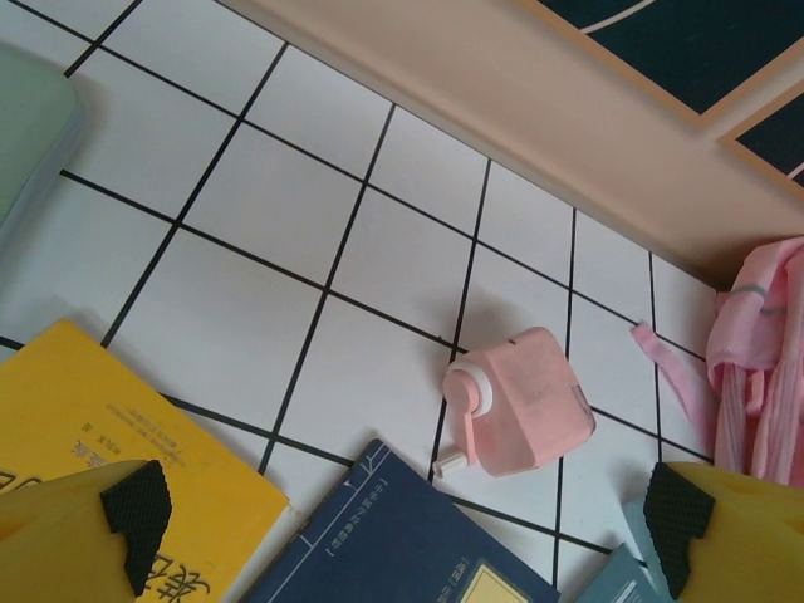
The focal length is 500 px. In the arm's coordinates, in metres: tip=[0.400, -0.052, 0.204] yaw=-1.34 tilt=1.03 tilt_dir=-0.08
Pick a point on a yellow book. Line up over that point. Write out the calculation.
Yellow book: pixel (77, 411)
Going straight down, the gripper lands at: (232, 534)
Error right in the picture ≈ -0.078 m
Error up in the picture ≈ 0.049 m
Picture right, in the arm's axes = (cos(yaw), sin(yaw)) = (cos(-1.34), sin(-1.34)) = (0.229, -0.973)
Picture up, in the arm's axes = (-sin(yaw), cos(yaw)) = (0.973, 0.229)
Move = error right · picture right + error up · picture up = -0.078 · (0.229, -0.973) + 0.049 · (0.973, 0.229) = (0.030, 0.087) m
Target = tip + move = (0.400, -0.052) + (0.030, 0.087) = (0.430, 0.035) m
Length of the move = √(0.030² + 0.087²) = 0.092 m
Lined up before moving (within 0.02 m)? 0.092 ≥ 0.02, so no
